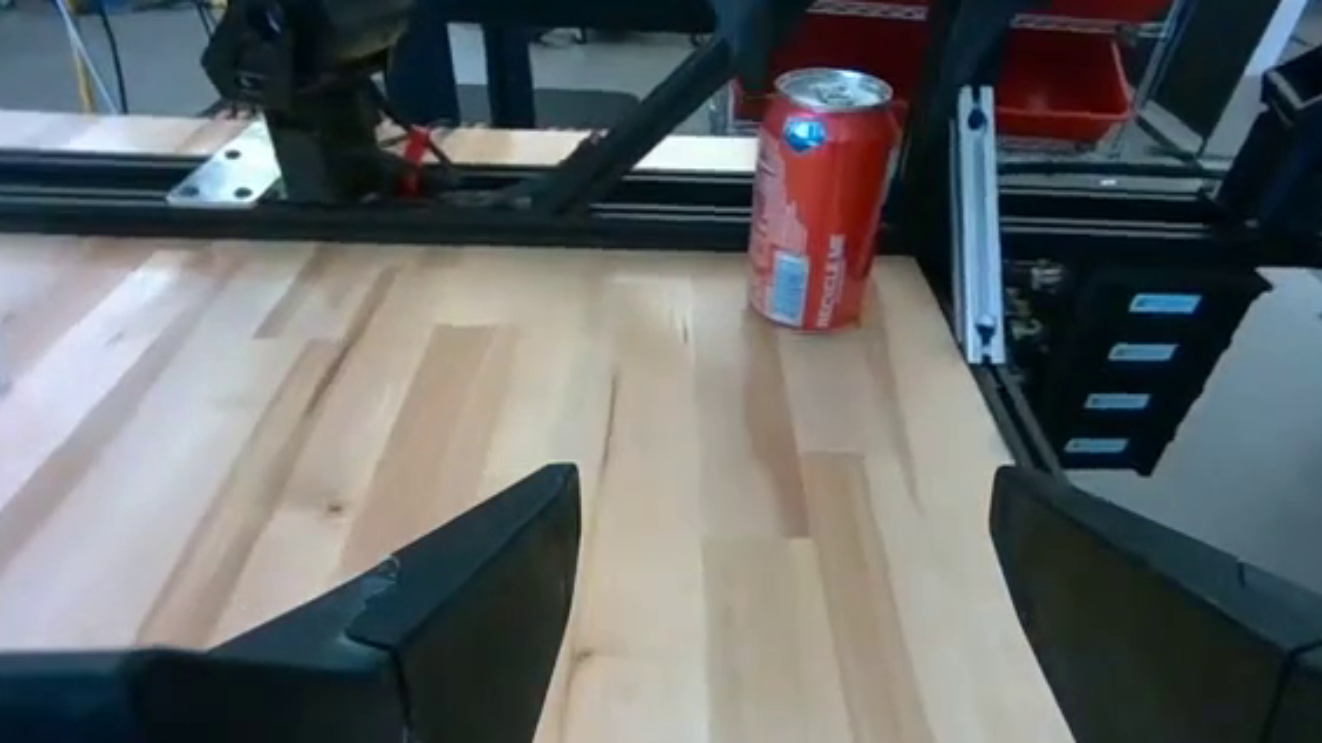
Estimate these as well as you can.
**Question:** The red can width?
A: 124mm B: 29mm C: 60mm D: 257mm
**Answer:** C

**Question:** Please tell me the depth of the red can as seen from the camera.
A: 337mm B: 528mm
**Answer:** A

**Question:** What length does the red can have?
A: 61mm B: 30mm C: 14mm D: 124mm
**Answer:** D

